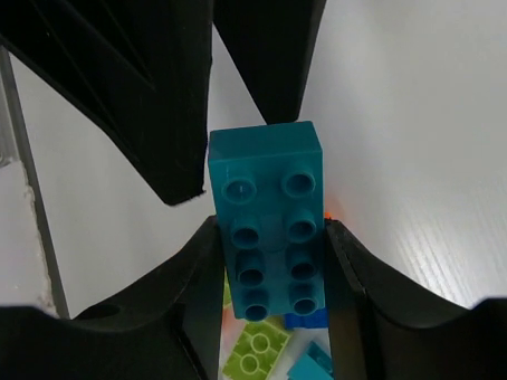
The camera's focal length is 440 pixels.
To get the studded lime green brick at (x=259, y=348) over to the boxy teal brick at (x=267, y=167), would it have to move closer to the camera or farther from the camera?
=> closer
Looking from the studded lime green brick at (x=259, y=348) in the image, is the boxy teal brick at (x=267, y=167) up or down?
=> up
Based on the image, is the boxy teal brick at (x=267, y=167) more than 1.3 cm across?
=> yes
